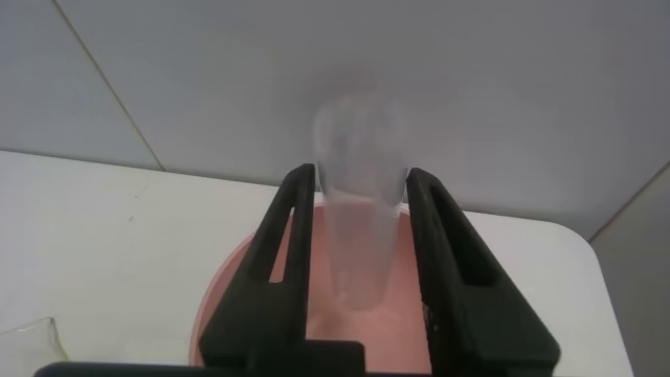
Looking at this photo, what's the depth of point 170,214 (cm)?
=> about 30.3 cm
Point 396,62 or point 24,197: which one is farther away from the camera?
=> point 24,197
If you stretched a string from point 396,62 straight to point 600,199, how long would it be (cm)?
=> about 18.9 cm
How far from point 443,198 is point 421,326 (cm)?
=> about 13.3 cm
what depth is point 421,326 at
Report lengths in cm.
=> about 20.8 cm
